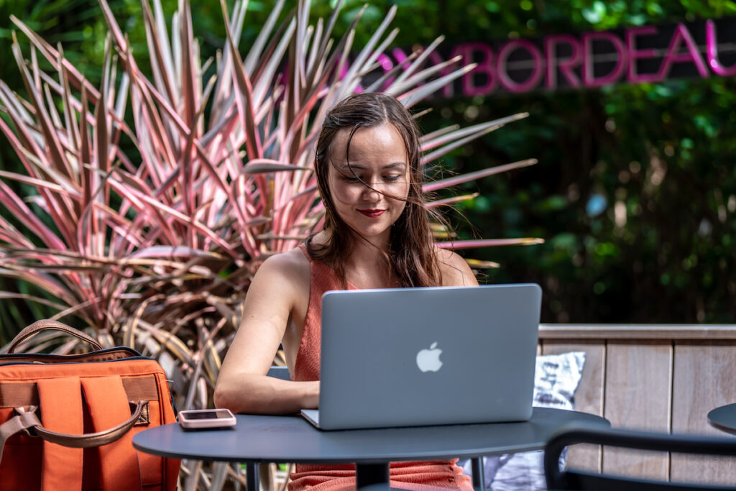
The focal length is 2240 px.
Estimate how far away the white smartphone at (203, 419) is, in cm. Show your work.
Edge pixels: (178, 420), (236, 418)
Real size across the line of sight ≈ 9.7 cm
Size in pixels = √((236 − 178)² + (420 − 418)²) = 58 px
Distance = focal length × real size / size in pixels = 2240 × 9.7 / 58 = 374.6 cm
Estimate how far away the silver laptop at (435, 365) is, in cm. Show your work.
Edge pixels: (319, 360), (537, 353)
Real size across the line of sight ≈ 35.8 cm
Size in pixels = √((537 − 319)² + (360 − 353)²) = 218 px
Distance = focal length × real size / size in pixels = 2240 × 35.8 / 218 = 367.9 cm
